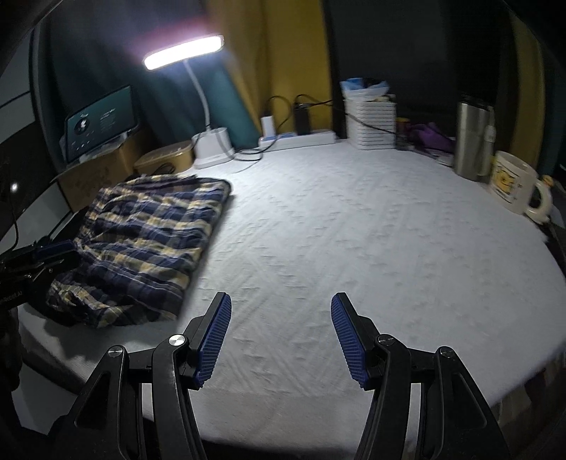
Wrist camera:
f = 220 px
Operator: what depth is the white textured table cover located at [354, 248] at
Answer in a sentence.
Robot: The camera is 228 mm from the white textured table cover located at [354, 248].
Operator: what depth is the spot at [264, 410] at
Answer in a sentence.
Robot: The camera is 122 mm from the spot at [264, 410].
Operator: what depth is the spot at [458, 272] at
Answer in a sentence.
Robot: The camera is 173 mm from the spot at [458, 272].
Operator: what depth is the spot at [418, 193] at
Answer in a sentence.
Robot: The camera is 289 mm from the spot at [418, 193].
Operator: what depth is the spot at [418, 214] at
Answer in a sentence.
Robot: The camera is 252 mm from the spot at [418, 214].
